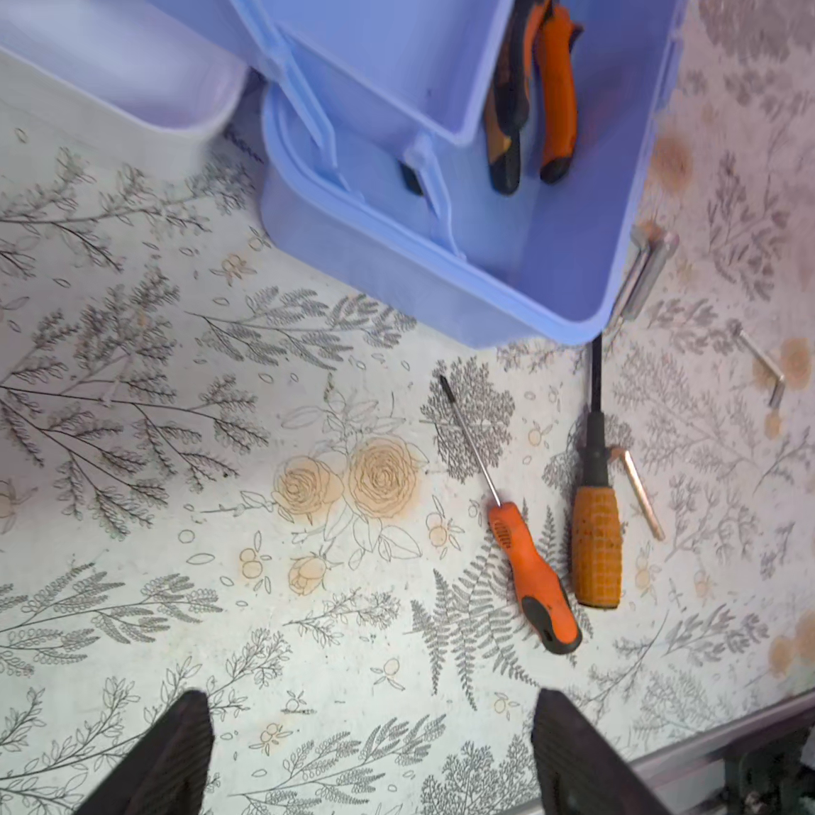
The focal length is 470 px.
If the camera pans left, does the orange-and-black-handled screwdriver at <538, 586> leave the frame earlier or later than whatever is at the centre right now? earlier
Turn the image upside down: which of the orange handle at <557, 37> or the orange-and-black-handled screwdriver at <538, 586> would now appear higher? the orange-and-black-handled screwdriver
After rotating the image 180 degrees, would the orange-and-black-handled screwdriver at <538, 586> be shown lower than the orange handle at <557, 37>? no
